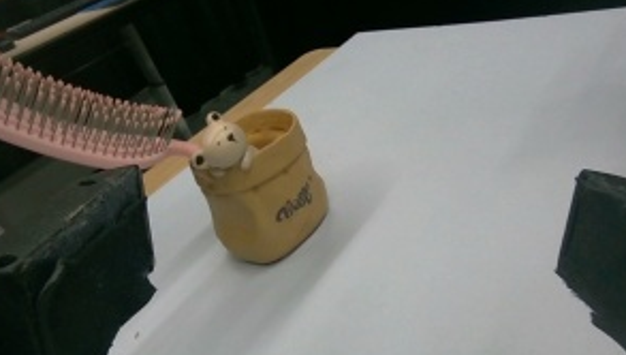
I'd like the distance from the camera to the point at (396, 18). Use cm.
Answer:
About 130.4 cm.
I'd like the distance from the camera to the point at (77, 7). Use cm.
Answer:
About 144.0 cm.
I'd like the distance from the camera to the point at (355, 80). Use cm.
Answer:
About 54.1 cm.
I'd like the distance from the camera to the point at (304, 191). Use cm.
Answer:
About 30.9 cm.
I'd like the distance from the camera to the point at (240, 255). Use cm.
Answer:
About 31.3 cm.
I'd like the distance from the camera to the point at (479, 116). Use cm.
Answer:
About 38.9 cm.
